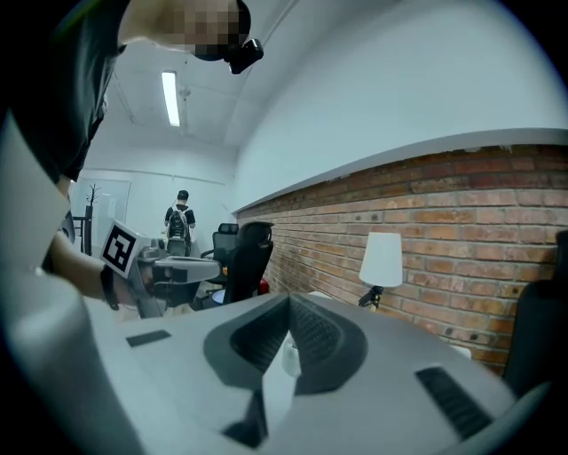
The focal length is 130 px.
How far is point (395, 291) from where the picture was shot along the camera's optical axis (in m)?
0.441

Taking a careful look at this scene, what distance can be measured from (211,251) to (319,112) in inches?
102.94

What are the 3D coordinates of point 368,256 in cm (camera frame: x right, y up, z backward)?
(28.0, -11.5, -43.2)

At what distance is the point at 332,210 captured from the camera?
790 millimetres

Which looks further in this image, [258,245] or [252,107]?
[252,107]

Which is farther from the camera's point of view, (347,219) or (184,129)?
(184,129)

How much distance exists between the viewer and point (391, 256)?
0.371m

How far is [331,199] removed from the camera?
804mm

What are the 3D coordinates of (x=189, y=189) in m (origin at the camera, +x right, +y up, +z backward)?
(-2.386, 0.816, -2.697)

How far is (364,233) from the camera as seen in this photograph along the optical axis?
0.606 m

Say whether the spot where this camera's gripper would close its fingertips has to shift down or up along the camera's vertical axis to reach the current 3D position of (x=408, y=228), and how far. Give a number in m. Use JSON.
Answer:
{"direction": "up", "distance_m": 0.034}

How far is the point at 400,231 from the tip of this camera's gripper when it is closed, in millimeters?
587

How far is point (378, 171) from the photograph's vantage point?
558 millimetres

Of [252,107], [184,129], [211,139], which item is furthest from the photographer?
[211,139]

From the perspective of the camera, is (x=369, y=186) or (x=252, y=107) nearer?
(x=369, y=186)

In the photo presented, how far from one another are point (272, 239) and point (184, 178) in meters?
2.881

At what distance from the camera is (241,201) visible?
7.272 feet

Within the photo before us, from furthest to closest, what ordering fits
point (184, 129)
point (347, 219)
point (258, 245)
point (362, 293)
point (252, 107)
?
point (184, 129) > point (252, 107) > point (258, 245) > point (347, 219) > point (362, 293)

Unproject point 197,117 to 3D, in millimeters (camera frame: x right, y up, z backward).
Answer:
(-1947, 2236, -2041)

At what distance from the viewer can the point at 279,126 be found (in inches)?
48.96

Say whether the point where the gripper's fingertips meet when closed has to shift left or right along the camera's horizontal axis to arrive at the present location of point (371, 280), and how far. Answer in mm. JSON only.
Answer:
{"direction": "right", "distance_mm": 279}

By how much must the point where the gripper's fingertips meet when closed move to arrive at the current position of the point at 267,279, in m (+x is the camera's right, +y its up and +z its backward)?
(-0.249, -0.578, -1.345)

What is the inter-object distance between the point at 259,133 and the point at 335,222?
190.1 centimetres

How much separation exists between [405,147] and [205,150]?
3948 mm

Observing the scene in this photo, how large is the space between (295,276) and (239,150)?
12.089 ft

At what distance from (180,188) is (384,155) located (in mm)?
3670

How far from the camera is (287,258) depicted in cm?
113.9
